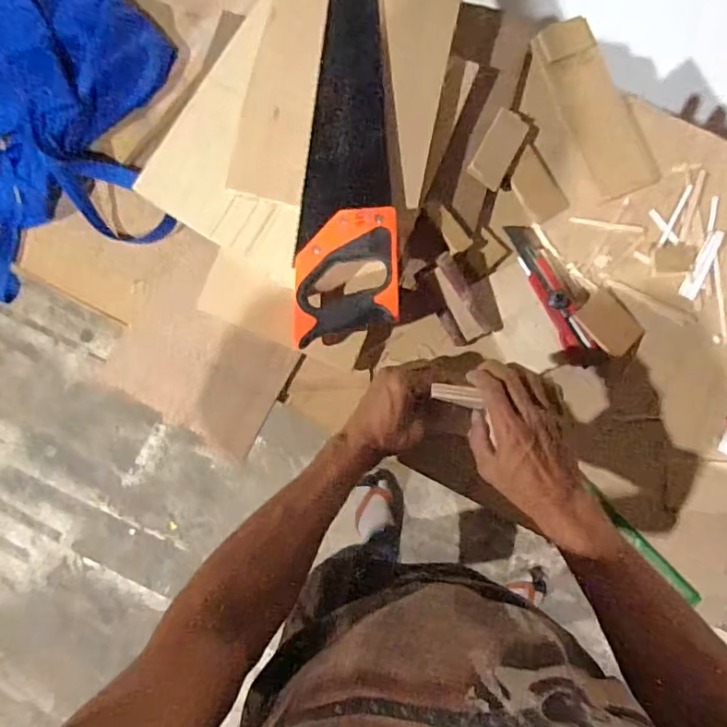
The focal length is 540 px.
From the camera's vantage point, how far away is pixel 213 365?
0.641 meters

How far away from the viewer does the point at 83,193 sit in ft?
2.182

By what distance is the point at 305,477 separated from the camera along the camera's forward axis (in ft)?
1.610

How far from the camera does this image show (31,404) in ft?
4.775

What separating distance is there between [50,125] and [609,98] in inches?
25.35

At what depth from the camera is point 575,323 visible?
62.2 centimetres

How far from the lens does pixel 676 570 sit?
587 millimetres

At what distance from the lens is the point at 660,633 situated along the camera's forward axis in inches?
14.77

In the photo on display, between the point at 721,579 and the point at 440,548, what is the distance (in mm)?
806

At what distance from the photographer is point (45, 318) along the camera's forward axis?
1.404 meters

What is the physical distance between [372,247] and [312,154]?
12.5cm

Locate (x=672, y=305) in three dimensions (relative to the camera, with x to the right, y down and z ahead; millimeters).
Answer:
(364, -67, 643)

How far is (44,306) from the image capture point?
4.577 ft

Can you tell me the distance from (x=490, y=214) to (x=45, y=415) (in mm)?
1317

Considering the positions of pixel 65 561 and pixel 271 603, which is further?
pixel 65 561

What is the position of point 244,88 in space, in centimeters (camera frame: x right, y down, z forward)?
(-13.2, -30.3, 63.4)

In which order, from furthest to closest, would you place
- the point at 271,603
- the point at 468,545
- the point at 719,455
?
the point at 468,545, the point at 719,455, the point at 271,603

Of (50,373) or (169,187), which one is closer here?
(169,187)

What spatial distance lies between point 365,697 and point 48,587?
1416 millimetres

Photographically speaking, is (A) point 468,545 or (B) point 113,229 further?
(A) point 468,545

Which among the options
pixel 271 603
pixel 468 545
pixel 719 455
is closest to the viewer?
pixel 271 603

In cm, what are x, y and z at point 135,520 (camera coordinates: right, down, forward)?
(-59.6, 41.3, 139.7)

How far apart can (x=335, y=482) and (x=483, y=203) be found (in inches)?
15.11
